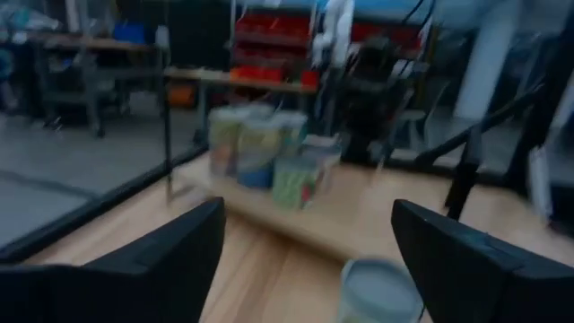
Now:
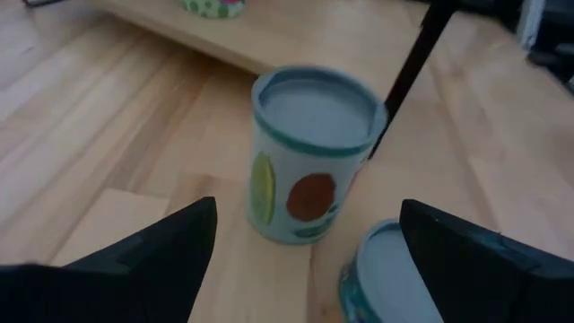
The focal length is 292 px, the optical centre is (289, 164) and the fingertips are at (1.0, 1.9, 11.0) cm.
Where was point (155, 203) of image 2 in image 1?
out of view
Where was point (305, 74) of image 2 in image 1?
[373, 262]
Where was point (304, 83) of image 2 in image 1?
[374, 269]
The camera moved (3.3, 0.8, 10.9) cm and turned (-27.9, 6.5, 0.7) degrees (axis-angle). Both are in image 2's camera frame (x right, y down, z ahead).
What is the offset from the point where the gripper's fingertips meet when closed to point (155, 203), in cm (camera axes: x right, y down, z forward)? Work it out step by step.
Same point in image 1: out of view, so can't triangulate
Depth by eye ≈ 18.5 cm
Right of the camera = (x - centre x) × depth / focal length = (155 - 289) × 18.5 / 292 = -8.5 cm
Down from the camera = (y - centre y) × depth / focal length = (203 - 164) × 18.5 / 292 = 2.5 cm
From the fingertips = (right, down, depth) - fingertips = (-8.5, 2.5, 18.5) - (1.0, 1.9, 11.0) = (-9.5, 0.6, 7.5) cm
If I closed now, would that point be between the fingertips? no
